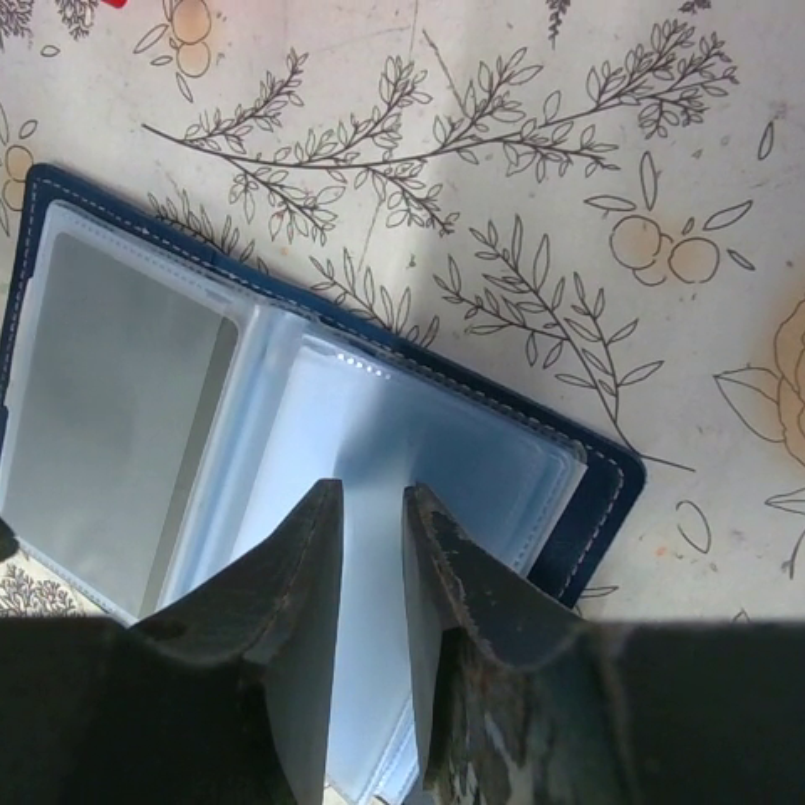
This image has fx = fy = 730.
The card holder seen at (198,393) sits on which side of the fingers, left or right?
left

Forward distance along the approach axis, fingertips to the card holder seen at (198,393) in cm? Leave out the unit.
2.5

